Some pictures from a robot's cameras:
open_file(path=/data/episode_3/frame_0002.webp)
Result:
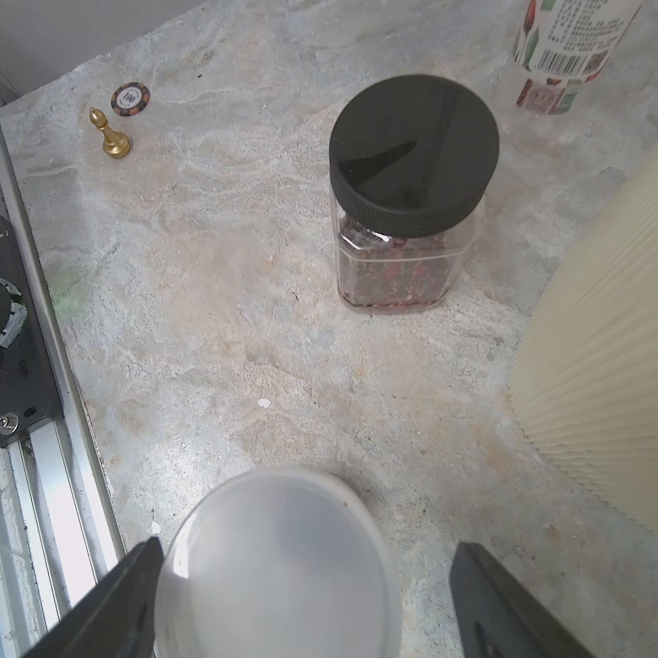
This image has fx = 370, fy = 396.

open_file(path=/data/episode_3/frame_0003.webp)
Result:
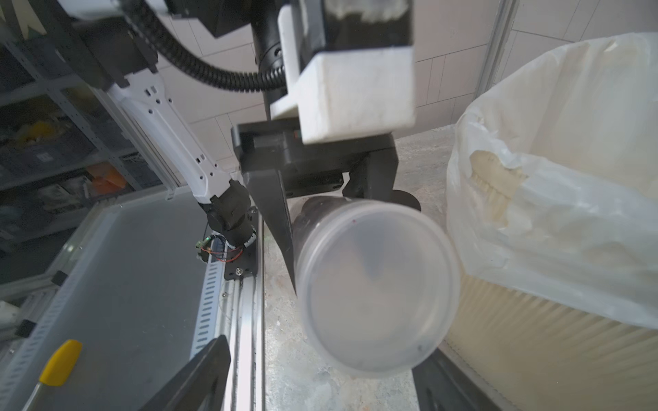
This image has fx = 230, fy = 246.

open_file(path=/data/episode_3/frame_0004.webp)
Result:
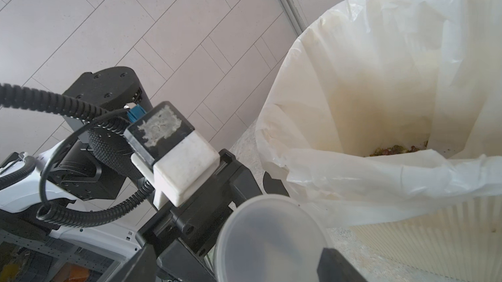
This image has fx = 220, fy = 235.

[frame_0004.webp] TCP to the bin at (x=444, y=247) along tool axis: 93 mm
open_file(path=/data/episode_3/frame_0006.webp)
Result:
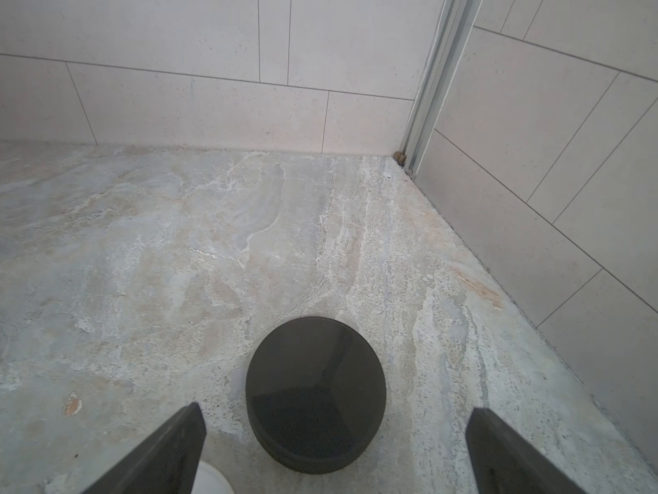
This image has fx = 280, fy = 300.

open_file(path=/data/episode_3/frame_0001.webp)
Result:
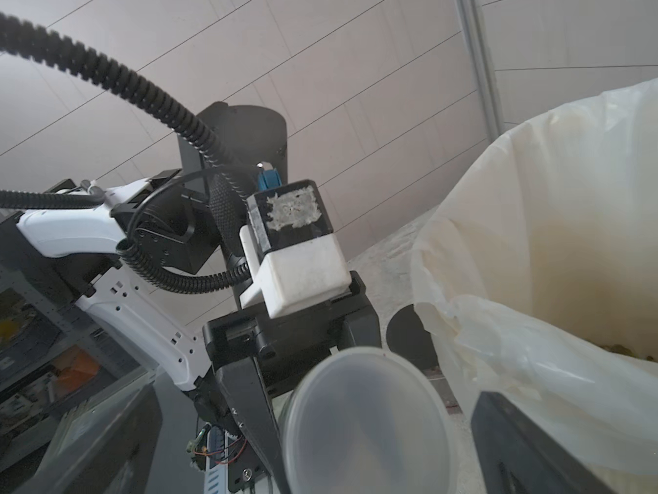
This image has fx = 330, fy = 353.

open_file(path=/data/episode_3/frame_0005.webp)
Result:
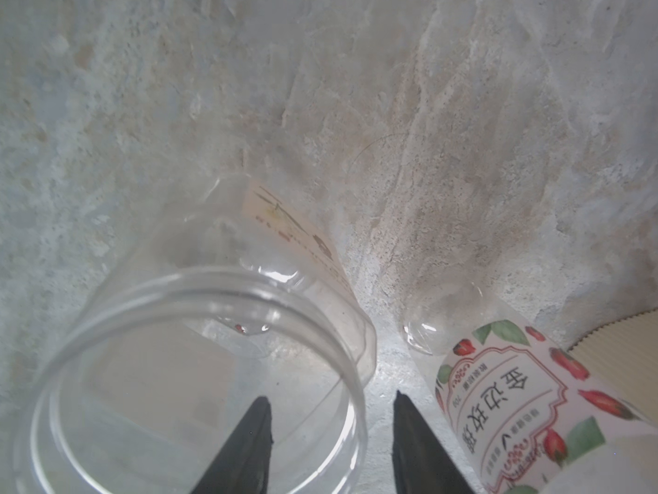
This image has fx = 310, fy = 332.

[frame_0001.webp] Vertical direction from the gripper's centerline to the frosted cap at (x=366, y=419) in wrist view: down
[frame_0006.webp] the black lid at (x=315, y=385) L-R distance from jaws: 12 mm to the left
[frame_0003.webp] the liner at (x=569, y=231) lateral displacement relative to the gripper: 125 mm to the right
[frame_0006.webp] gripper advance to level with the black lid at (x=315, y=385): 57 mm
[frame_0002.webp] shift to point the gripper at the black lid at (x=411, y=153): 53 mm to the right, then 87 mm up
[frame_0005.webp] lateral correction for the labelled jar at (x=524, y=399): right
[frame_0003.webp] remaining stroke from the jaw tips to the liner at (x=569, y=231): 39 mm
